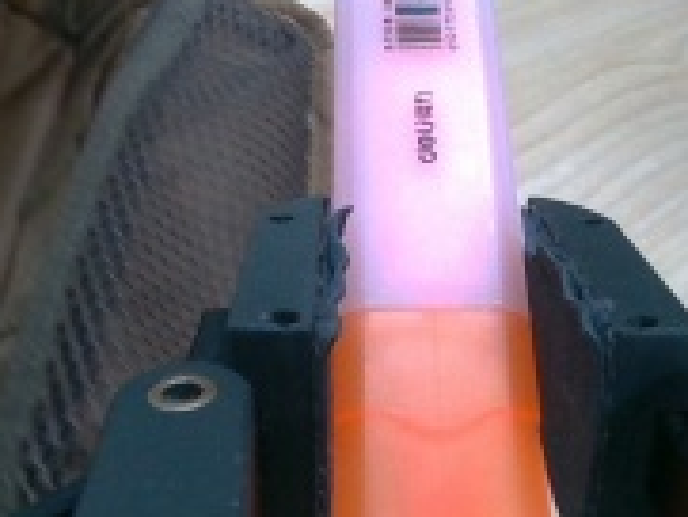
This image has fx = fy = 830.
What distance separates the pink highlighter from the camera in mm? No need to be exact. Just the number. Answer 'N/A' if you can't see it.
100
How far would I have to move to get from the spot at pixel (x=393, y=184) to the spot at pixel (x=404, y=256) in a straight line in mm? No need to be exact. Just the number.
10
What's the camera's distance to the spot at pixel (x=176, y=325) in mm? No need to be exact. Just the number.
165
